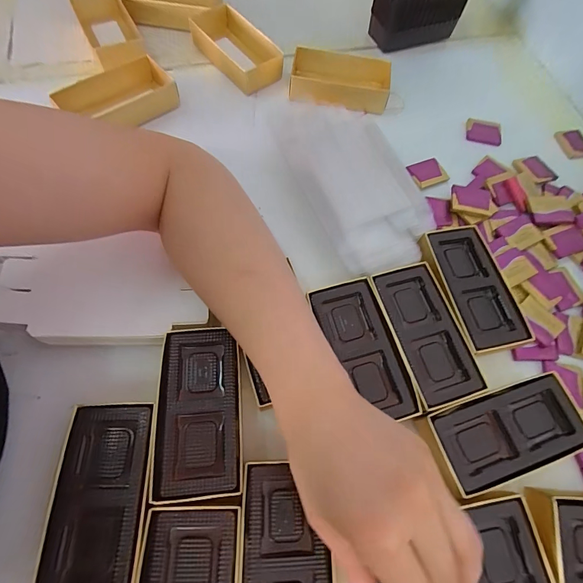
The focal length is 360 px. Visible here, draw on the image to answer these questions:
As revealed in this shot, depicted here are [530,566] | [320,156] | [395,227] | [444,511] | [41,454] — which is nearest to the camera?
[444,511]

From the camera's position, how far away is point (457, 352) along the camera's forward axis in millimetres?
283

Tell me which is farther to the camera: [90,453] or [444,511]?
[90,453]

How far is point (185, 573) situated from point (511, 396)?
10.01 inches

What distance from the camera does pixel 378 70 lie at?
429mm

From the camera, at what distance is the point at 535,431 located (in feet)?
0.878

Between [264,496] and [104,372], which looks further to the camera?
[104,372]

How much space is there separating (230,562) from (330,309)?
0.183 meters

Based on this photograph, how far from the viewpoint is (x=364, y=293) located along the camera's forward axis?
0.296 meters

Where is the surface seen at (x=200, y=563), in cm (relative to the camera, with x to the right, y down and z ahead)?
(-5.7, 16.9, 22.1)

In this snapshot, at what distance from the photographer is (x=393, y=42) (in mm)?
469

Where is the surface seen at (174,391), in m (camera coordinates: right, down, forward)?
(-0.084, 0.072, 0.256)

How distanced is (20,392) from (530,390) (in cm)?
39.0

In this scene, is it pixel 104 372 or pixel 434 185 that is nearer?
pixel 104 372

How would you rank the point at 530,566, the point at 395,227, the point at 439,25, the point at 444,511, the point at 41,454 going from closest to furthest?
the point at 444,511
the point at 530,566
the point at 41,454
the point at 395,227
the point at 439,25

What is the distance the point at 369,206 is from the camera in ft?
1.102

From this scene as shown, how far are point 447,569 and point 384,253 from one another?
0.222 m

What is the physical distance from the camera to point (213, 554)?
0.223 m

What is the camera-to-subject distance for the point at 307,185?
356 mm

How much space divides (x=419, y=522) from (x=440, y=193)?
1.068 ft

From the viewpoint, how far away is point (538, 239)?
359 mm

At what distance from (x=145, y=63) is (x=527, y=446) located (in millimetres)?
522

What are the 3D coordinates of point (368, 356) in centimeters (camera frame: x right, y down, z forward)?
(6.0, 5.1, 27.6)
